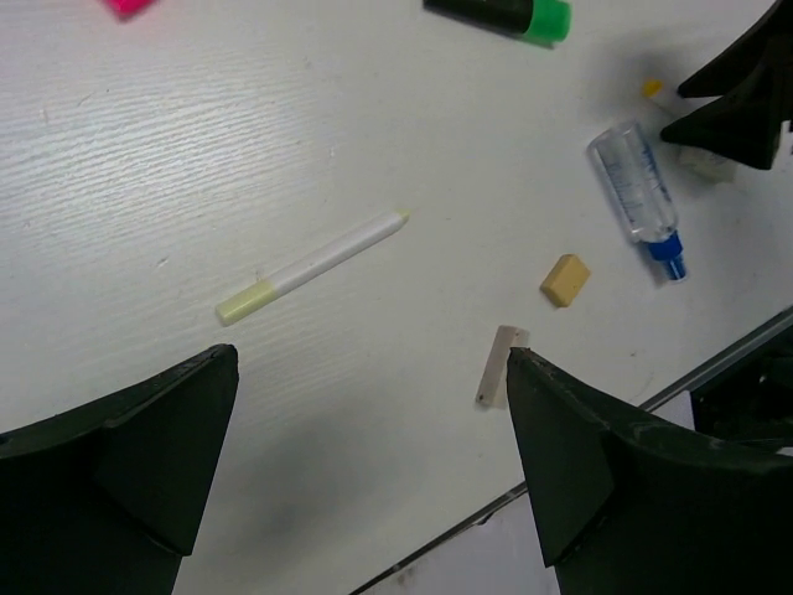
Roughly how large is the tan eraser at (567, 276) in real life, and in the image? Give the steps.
Actual size ≈ 3.7 cm
Edges: (550, 301), (580, 259)
Size in pixels = √((580 − 550)² + (301 − 259)²) = 52 px
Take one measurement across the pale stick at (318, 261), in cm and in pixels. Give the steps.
Actual size ≈ 12.7 cm
Edges: (218, 317), (409, 212)
Size in pixels = √((409 − 218)² + (317 − 212)²) = 218 px
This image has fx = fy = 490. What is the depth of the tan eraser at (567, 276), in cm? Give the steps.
Depth = focal length × actual size / size in pixels = 490 × 3.7 / 52 = 34.9 cm
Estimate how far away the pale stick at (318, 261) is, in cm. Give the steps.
Depth = focal length × actual size / size in pixels = 490 × 12.7 / 218 = 28.5 cm
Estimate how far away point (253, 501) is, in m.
0.272
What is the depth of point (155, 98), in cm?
24.1
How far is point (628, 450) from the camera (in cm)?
7.3
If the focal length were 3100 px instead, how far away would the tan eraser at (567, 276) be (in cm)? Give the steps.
Depth = focal length × actual size / size in pixels = 3100 × 3.7 / 52 = 220.6 cm
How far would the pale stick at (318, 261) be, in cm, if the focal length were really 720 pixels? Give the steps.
Depth = focal length × actual size / size in pixels = 720 × 12.7 / 218 = 41.9 cm
